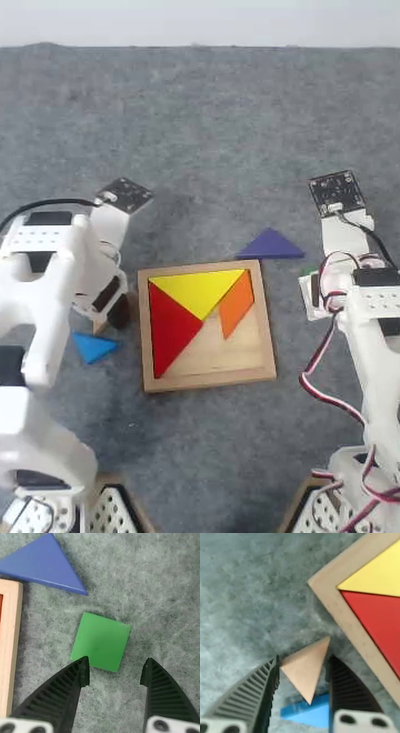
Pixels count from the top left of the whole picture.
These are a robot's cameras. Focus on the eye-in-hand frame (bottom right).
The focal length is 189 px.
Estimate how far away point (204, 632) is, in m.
0.099
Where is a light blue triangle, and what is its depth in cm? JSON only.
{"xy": [311, 713], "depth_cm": 11.7}
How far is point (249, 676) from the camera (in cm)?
9.7
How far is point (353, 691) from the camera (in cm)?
8.8
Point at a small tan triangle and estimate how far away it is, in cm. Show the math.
Location: (306, 670)
Edges: (283, 659), (320, 670)
Apparent span = sqrt((320 - 283)^2 + (670 - 659)^2) = 39 px
Actual span ≈ 2.2 cm
Depth = focal length * actual span / apparent span = 189 * 2.2 / 39 = 10.7 cm
